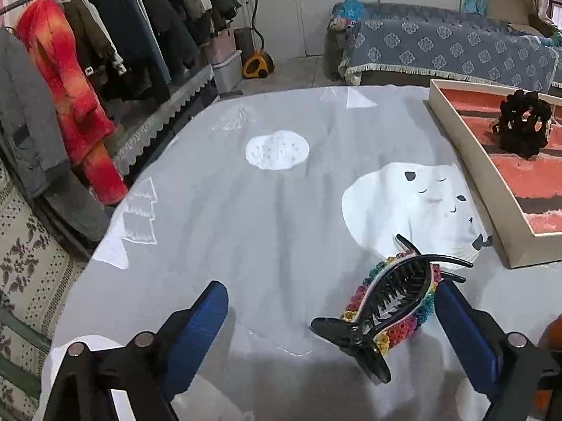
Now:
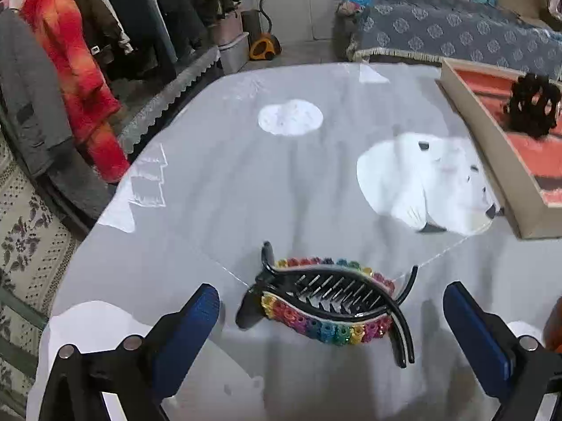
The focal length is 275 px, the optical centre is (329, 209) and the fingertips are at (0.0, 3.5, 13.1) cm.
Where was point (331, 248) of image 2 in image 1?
[316, 283]
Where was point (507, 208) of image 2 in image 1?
[495, 237]
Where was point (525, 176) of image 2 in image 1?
[513, 204]
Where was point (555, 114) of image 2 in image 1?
[545, 131]
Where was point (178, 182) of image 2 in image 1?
[168, 218]
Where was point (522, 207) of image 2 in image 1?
[510, 236]
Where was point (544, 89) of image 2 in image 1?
[533, 107]
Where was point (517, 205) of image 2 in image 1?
[505, 234]
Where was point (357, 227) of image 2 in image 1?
[342, 262]
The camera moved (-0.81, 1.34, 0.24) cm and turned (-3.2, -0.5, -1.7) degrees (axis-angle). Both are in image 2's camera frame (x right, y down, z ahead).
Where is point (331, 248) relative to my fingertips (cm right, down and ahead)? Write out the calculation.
Same point in image 1: (316, 283)
Lens distortion: too large to triangulate
Depth ≈ 15.2 cm
Right of the camera = (x - centre x) × depth / focal length = (331 - 329) × 15.2 / 275 = 0.1 cm
Down from the camera = (y - centre y) × depth / focal length = (248 - 209) × 15.2 / 275 = 2.2 cm
From the fingertips = (right, down, depth) - fingertips = (0.1, 2.2, 15.2) - (0.0, 3.5, 13.1) = (0.1, -1.3, 2.1) cm
Between the fingers? no
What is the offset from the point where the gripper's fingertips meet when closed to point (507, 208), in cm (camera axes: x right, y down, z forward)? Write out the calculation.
Same point in image 1: (495, 237)
Lens distortion: too large to triangulate
Depth ≈ 16.2 cm
Right of the camera ≈ 12.4 cm
Down from the camera ≈ -0.1 cm
From the fingertips = (right, down, depth) - fingertips = (12.4, -0.1, 16.2) - (0.0, 3.5, 13.1) = (12.4, -3.6, 3.1) cm
Between the fingers? no
